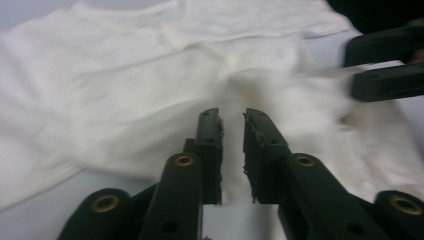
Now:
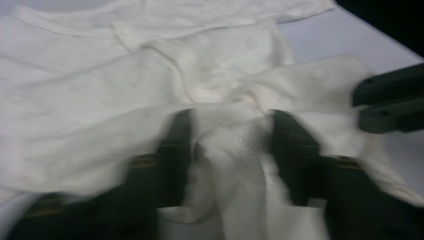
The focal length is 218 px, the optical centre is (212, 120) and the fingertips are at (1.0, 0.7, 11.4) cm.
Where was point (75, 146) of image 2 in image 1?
[130, 131]
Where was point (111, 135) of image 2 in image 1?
[163, 122]
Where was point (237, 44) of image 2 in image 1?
[269, 53]
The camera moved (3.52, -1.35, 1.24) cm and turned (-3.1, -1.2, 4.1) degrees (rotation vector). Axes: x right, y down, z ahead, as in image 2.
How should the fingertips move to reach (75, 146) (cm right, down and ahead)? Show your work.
In image 1: (130, 131)
Lens distortion: small
Without the rotation = (130, 131) rotated by (3.1, 1.2, -4.1) degrees = (136, 125)
Shift in x = 136 - 75 = 61 px
Pixels from centre = 136 - 212 = -76 px
Depth = (focal length × move right - pixels from centre × move ahead) / shift = (218 × 3.52 - (-76) × 1.24) / 61 = (767.36 - (-94.24)) / 61 = 861.6 / 61 = 14.1 cm
Right of the camera = (x - centre x) × depth / focal length = (75 - 212) × 14.1 / 218 = -8.9 cm
Down from the camera = (y - centre y) × depth / focal length = (146 - 120) × 14.1 / 218 = 1.7 cm
Offset = (right, down, depth) - fingertips = (-8.9, 1.7, 14.1) - (1.0, 0.7, 11.4) = (-9.9, 1.0, 2.7) cm
If I closed now, would that point be between the fingertips? no
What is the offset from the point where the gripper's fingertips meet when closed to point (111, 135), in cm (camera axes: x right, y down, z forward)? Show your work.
In image 1: (163, 122)
Lens distortion: small
Without the rotation = (163, 122) rotated by (3.1, 1.2, -4.1) degrees = (168, 114)
Shift in x = 168 - 111 = 57 px
Pixels from centre = 168 - 212 = -44 px
Depth = (focal length × move right - pixels from centre × move ahead) / shift = (218 × 3.52 - (-44) × 1.24) / 57 = (767.36 - (-54.56)) / 57 = 821.92 / 57 = 14.4 cm
Right of the camera = (x - centre x) × depth / focal length = (111 - 212) × 14.4 / 218 = -6.7 cm
Down from the camera = (y - centre y) × depth / focal length = (135 - 120) × 14.4 / 218 = 1.0 cm
Offset = (right, down, depth) - fingertips = (-6.7, 1.0, 14.4) - (1.0, 0.7, 11.4) = (-7.7, 0.3, 3.0) cm
If I closed now, would that point be between the fingertips? no
